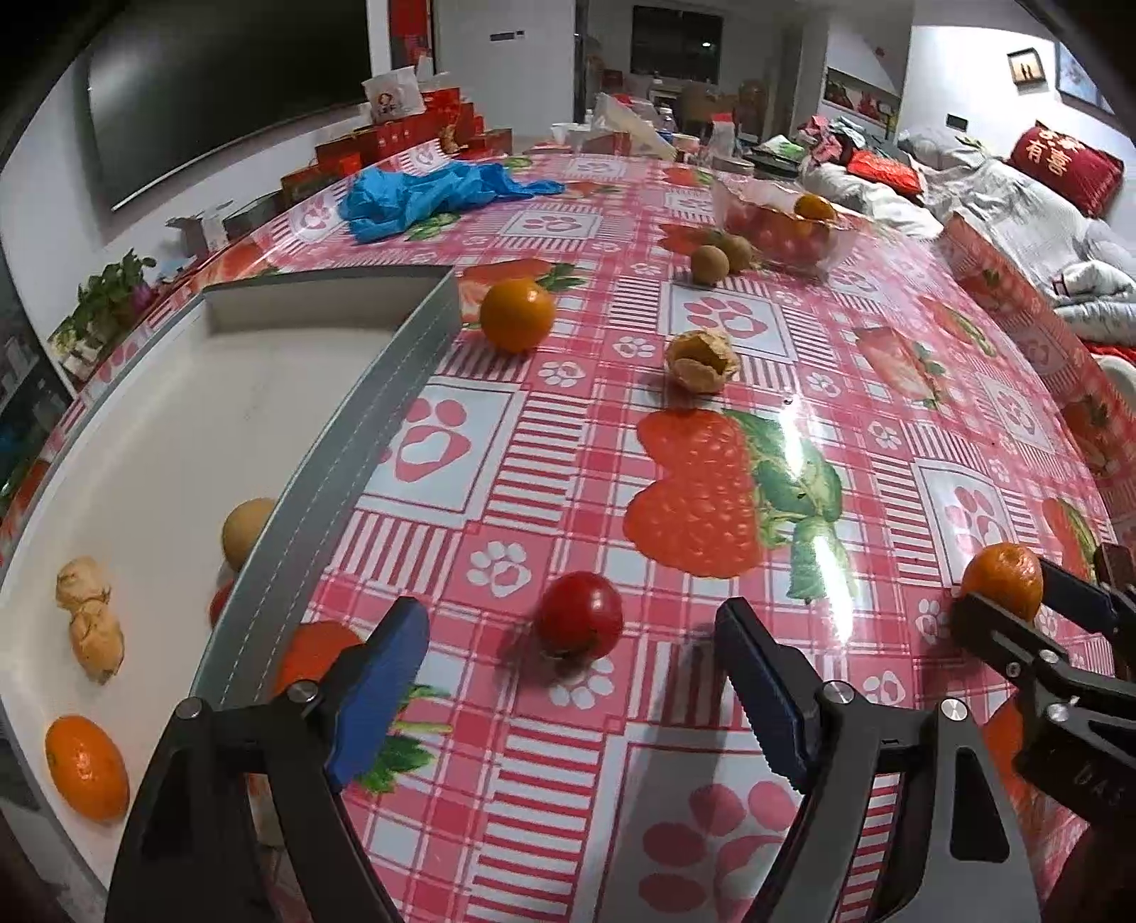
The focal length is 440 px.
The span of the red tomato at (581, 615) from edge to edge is 1.0 in.
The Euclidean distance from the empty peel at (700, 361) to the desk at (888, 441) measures 4.1 in.
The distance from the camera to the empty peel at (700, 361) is 6.6 in.
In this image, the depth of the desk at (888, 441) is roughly 6.6 in.
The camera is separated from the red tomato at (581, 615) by 4.0 in.
